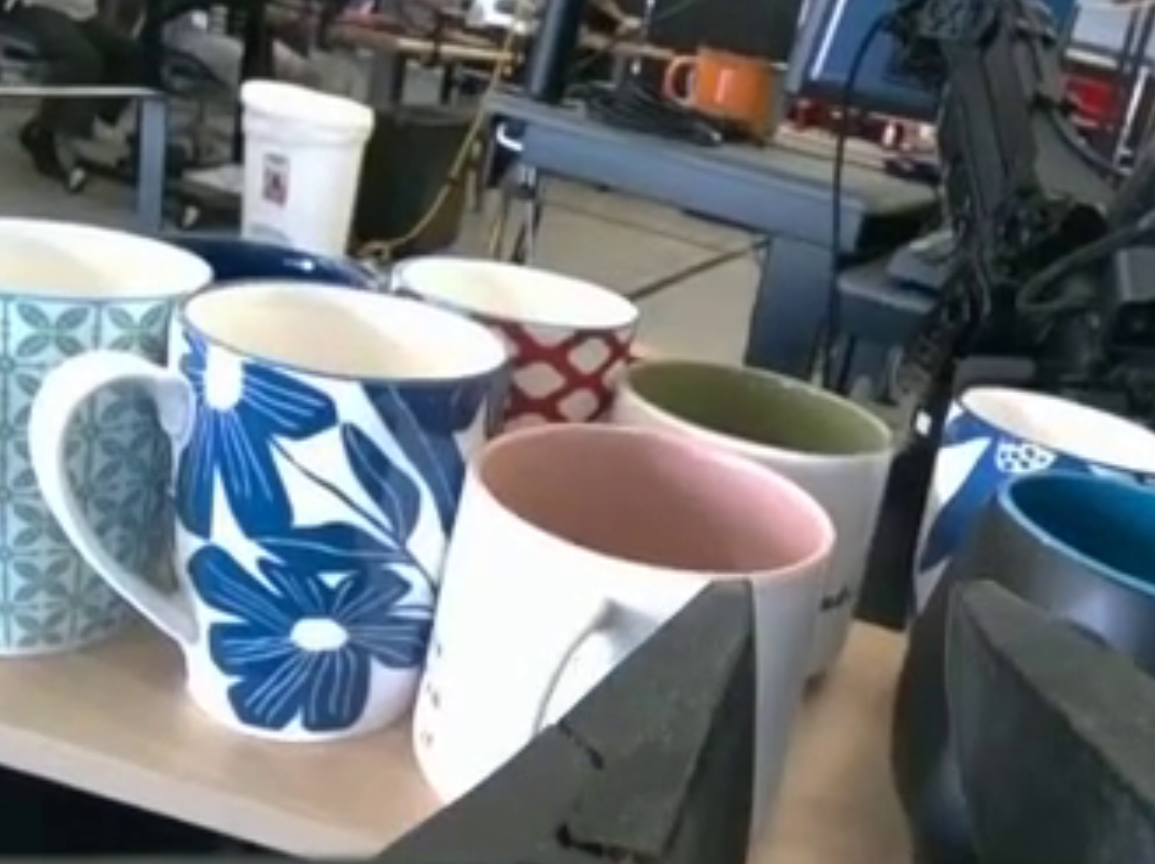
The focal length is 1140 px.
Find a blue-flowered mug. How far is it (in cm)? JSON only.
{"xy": [327, 397], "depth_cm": 25.6}
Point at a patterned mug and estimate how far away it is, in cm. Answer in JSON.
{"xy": [558, 316], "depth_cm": 36.2}
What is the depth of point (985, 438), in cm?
36.2
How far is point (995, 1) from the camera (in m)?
0.762
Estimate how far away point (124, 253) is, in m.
0.323
